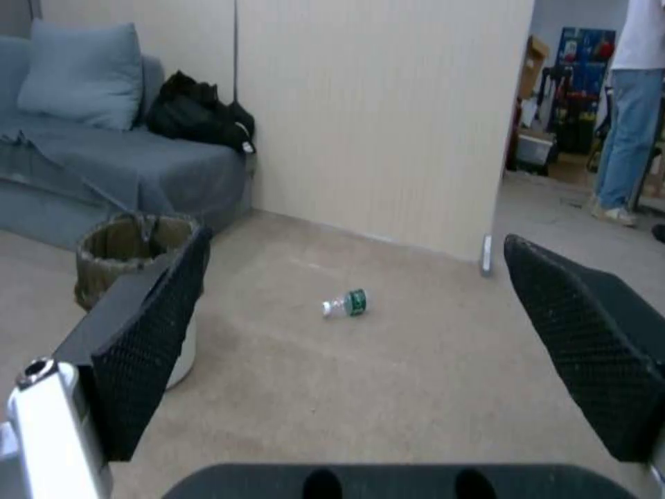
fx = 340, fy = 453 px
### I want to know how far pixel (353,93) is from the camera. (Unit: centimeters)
approx. 160.7 cm

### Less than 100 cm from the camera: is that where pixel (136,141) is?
no

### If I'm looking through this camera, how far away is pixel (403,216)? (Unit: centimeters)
approx. 167.9 cm

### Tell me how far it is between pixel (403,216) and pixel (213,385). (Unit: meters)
approx. 1.129 m

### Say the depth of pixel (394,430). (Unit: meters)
approx. 0.765 m

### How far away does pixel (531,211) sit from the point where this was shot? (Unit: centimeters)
approx. 253.6 cm

